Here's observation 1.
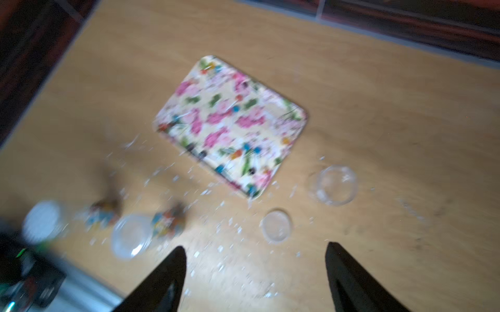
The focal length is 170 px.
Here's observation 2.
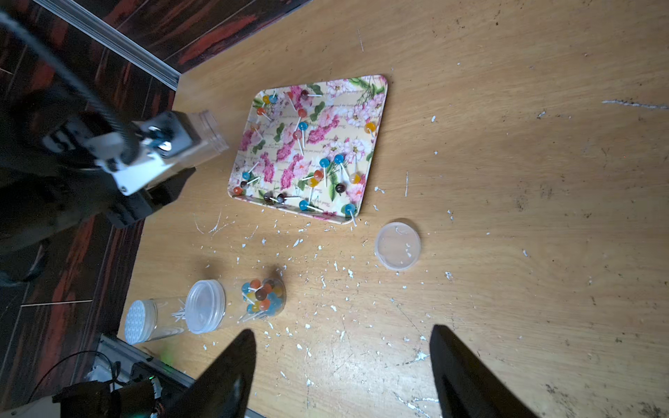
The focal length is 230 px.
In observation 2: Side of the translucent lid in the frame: left.
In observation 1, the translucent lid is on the left.
